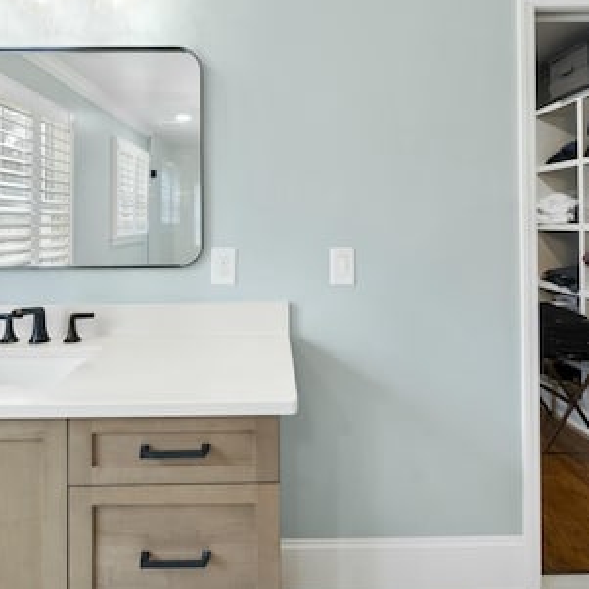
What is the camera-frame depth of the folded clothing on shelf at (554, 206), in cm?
359.6
